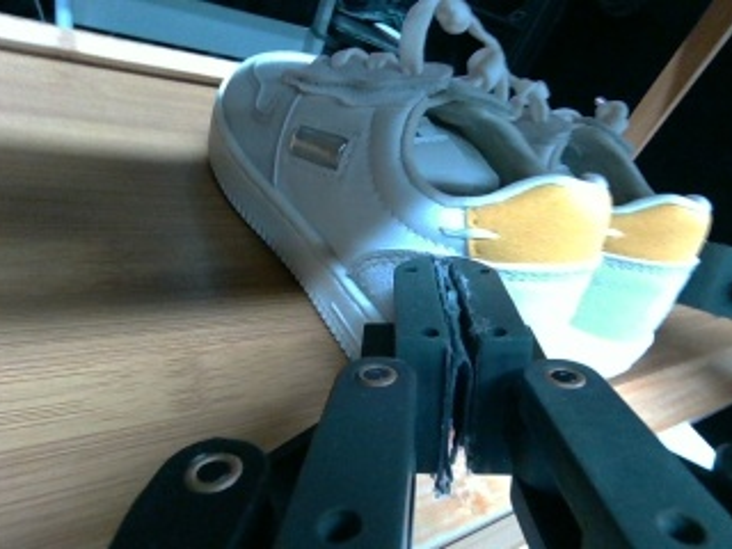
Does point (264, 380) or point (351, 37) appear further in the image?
point (351, 37)

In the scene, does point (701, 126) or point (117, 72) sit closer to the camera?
point (117, 72)

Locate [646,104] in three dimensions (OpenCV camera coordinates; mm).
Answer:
(192, -117, 325)

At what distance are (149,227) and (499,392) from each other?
0.389ft

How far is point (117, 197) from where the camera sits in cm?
15.6

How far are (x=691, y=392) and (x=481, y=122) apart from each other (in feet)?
0.454

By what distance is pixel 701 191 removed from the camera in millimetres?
979

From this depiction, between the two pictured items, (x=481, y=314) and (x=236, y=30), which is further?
(x=236, y=30)

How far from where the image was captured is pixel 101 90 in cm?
19.4

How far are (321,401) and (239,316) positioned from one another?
3.3 centimetres

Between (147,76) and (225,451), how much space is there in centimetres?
19.9

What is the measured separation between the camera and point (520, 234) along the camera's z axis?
0.109 metres

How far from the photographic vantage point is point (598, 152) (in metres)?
0.163

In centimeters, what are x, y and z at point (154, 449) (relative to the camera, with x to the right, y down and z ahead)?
(-4.3, 3.6, 10.5)

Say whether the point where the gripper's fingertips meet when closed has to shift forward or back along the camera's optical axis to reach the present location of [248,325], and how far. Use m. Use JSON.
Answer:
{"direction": "forward", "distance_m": 0.025}

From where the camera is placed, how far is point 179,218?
0.160 meters

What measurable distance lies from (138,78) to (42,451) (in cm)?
16.4

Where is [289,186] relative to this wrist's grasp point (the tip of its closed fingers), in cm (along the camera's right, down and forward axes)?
(-3.9, -3.3, 3.3)

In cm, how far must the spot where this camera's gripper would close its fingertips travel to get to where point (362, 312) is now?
2.0

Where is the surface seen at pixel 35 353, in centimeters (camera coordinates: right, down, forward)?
(-7.1, 1.7, 11.2)

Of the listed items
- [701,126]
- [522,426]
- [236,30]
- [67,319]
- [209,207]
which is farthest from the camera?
[236,30]

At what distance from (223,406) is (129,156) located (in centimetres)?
10.1

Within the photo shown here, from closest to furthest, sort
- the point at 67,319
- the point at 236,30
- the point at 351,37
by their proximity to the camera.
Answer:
the point at 67,319 → the point at 236,30 → the point at 351,37

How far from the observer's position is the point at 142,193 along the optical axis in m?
0.162

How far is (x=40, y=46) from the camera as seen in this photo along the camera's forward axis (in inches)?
7.68

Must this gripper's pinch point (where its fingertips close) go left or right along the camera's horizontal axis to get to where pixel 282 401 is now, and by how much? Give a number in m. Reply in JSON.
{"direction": "left", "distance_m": 0.038}

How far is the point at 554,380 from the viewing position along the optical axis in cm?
6.7
